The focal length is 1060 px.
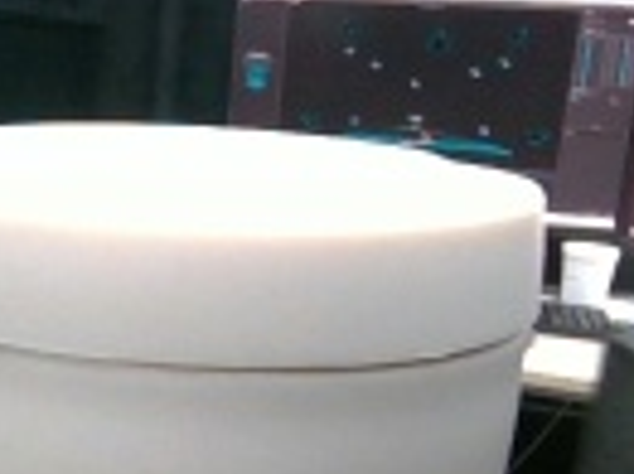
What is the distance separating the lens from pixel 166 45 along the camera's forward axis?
2.125m

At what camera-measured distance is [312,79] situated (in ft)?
6.183

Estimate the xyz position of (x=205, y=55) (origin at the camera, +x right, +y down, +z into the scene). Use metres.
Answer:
(-0.224, -0.358, 2.107)

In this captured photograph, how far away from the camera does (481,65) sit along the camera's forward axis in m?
1.854

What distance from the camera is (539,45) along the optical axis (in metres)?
1.842

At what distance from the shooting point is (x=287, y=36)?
1.881 metres

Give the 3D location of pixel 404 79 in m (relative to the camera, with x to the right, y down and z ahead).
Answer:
(0.133, -0.262, 1.868)

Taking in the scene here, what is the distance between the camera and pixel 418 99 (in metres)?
1.867

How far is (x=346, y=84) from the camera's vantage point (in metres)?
1.878

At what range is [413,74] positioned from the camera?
6.126 feet

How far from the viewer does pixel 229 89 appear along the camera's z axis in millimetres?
1899
